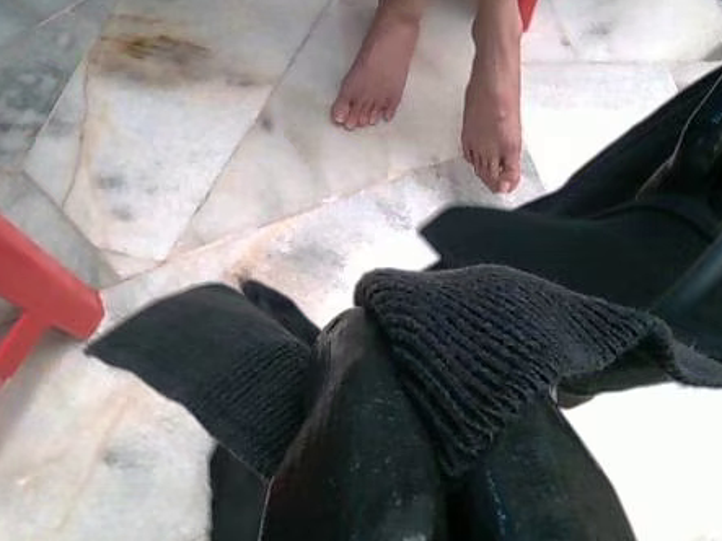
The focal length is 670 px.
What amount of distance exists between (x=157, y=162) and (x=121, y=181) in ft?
0.163

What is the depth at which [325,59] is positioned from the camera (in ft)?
3.007

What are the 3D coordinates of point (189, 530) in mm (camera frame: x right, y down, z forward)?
(-174, 264, 660)

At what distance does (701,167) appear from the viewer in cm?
22.2

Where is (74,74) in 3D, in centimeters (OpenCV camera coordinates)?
(-36.7, -25.1, 85.0)

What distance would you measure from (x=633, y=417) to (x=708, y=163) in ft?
2.023

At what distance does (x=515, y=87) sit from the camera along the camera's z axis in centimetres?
80.4

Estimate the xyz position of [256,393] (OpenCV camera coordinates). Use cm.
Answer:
(-1.5, 1.8, 9.4)

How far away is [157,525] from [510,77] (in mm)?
639

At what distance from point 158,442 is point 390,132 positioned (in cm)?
48.9

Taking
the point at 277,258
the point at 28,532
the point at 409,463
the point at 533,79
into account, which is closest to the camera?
the point at 409,463

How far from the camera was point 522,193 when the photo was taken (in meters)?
0.880

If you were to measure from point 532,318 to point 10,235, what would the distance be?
0.574 m

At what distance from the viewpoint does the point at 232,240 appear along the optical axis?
2.614 ft

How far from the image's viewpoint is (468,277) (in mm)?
80

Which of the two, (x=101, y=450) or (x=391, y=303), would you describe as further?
(x=101, y=450)

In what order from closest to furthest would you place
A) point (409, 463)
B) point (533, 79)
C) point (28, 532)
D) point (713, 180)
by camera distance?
point (409, 463)
point (713, 180)
point (28, 532)
point (533, 79)

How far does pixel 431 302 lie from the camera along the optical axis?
74 mm

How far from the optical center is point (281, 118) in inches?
34.33

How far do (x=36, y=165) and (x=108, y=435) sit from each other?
0.345 meters

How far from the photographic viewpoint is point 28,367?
70.1 centimetres

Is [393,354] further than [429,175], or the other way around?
[429,175]

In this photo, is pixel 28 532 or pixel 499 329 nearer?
pixel 499 329
